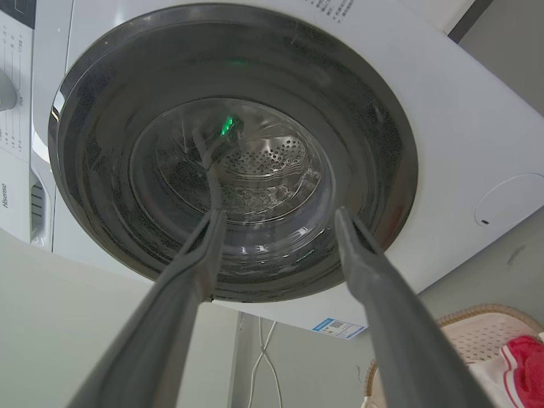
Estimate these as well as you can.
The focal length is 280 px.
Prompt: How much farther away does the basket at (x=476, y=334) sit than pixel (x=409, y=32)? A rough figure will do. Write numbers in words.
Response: One hundred eighteen millimetres.

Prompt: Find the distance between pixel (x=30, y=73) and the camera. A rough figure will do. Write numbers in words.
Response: Three hundred thirty-four millimetres.

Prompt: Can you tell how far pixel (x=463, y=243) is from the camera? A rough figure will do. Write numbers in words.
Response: Four hundred ninety-eight millimetres.

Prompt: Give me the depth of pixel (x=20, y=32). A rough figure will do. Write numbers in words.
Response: Three hundred nine millimetres.

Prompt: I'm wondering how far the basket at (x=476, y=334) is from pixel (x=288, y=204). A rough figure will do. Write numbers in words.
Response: Three hundred forty-six millimetres.

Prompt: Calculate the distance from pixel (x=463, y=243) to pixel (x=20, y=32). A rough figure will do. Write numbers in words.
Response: Seven hundred seventeen millimetres.

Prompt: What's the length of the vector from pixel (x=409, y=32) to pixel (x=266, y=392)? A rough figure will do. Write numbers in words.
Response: One thousand two hundred eighteen millimetres.

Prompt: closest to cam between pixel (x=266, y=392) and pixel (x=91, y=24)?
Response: Pixel (x=91, y=24).

